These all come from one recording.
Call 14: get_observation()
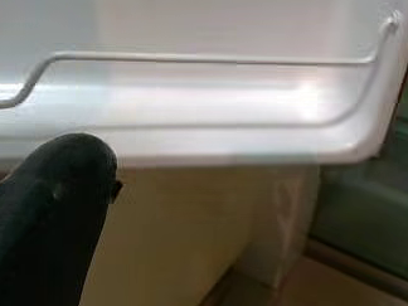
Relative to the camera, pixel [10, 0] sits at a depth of 26.2 centimeters.
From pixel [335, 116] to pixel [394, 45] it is 5.2 centimeters.
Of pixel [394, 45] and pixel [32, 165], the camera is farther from pixel [394, 45].
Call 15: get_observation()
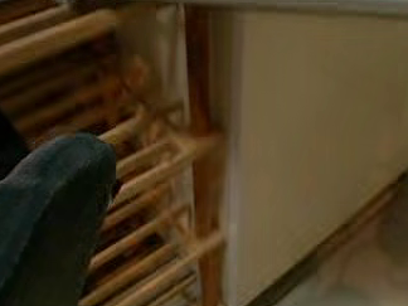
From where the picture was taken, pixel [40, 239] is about 7.2 centimeters away.
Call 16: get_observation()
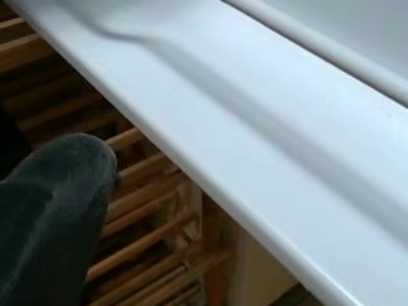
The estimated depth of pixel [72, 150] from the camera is 9.1 centimeters.
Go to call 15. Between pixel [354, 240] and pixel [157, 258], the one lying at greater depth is pixel [354, 240].
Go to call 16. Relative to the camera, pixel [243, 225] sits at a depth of 12.5 centimeters.
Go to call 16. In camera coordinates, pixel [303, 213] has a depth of 12.1 centimeters.
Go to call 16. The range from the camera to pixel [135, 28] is 18.4 centimeters.
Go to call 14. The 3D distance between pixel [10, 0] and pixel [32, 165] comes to 21.0 centimeters.
